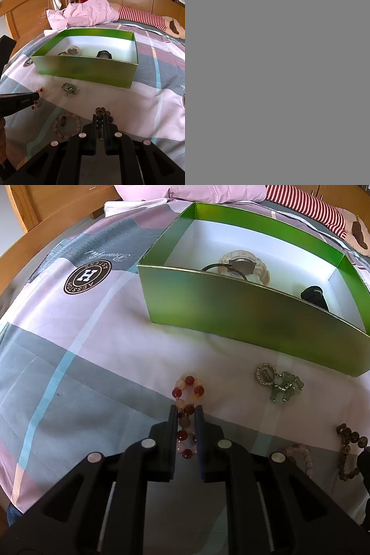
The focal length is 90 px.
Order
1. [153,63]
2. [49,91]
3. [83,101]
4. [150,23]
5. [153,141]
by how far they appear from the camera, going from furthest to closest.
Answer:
[150,23] → [153,63] → [49,91] → [83,101] → [153,141]

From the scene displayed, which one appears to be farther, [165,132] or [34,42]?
[34,42]

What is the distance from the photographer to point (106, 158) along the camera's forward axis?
12.5 cm

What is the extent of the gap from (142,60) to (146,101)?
0.518 ft

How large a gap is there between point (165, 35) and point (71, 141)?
31.10 inches

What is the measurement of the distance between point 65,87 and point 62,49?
0.684ft

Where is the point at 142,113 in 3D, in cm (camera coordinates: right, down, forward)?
(10.1, 4.3, 16.4)

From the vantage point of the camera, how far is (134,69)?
157 mm

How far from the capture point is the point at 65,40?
336 mm

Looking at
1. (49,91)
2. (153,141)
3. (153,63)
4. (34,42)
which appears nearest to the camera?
(153,141)

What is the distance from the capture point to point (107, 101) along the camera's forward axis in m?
0.19

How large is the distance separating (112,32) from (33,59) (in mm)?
271

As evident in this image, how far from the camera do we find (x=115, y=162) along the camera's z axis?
12.0 centimetres

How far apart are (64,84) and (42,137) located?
0.13 metres

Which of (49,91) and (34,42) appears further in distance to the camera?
(34,42)

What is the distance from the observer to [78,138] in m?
0.07

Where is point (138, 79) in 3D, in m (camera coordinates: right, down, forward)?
(0.118, -0.034, 0.217)

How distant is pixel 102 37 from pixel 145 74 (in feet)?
0.68

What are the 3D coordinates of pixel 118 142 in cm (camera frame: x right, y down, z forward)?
(2.0, 4.0, 6.4)

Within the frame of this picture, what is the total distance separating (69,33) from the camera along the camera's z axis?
12.62 inches

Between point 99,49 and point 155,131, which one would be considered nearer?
point 155,131

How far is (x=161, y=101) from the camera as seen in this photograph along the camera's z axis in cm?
17.1

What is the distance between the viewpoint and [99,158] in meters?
0.13
